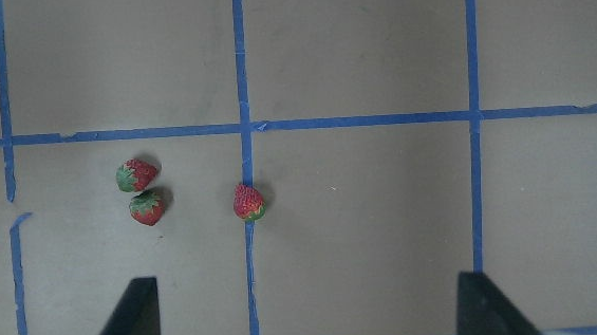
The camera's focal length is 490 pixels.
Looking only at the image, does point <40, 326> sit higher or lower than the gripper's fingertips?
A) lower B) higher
A
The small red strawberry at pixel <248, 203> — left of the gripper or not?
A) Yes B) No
A
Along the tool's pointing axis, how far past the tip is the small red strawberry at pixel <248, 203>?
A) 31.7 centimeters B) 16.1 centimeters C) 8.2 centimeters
A
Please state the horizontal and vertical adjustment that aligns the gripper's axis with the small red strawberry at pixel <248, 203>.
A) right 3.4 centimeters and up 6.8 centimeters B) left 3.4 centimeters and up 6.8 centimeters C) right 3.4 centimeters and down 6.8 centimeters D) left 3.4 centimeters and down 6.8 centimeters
D
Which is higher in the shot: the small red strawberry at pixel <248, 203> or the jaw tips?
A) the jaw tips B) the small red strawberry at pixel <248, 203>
B
